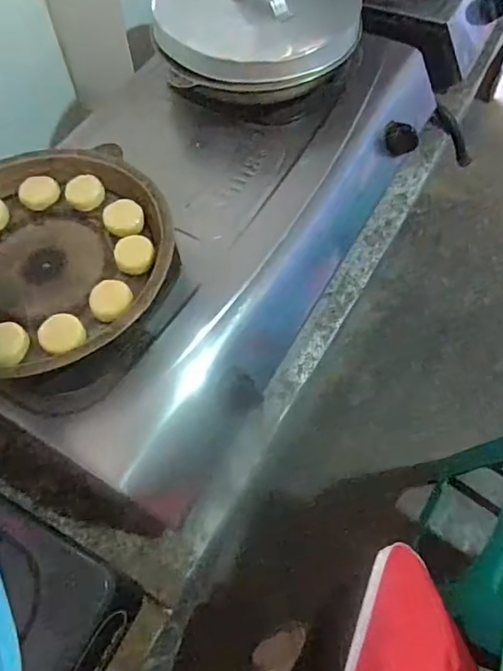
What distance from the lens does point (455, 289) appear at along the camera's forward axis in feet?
3.73

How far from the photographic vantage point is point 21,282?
0.51 metres

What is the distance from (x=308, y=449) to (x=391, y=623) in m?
0.56

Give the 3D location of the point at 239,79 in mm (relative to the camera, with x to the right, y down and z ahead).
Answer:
(-14, -302, 602)

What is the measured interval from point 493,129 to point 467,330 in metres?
0.57

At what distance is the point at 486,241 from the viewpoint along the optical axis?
1207 millimetres

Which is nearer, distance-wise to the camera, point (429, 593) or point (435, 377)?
point (429, 593)

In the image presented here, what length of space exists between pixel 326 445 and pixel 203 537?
1.828 feet

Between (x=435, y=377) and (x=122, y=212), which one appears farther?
(x=435, y=377)

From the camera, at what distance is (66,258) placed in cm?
52.2

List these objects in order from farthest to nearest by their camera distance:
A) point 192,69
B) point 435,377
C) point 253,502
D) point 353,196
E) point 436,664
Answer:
point 435,377 > point 253,502 > point 353,196 > point 192,69 > point 436,664

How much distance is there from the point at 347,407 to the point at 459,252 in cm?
49.1

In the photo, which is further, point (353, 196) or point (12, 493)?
point (353, 196)

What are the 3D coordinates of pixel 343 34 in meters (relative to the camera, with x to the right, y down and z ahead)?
(0.113, -0.369, 0.622)

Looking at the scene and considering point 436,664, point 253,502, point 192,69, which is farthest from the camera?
point 253,502

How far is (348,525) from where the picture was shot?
38.75 inches

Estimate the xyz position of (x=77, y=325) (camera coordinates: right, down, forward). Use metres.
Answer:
(-0.155, -0.009, 0.462)

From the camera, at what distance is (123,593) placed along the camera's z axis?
0.47 metres

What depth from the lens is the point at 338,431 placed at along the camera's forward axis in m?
1.07

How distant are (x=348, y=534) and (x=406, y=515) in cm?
11.5

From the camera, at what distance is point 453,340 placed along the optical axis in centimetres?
112.3

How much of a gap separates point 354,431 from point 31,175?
2.572ft

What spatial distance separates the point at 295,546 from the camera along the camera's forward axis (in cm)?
97.8
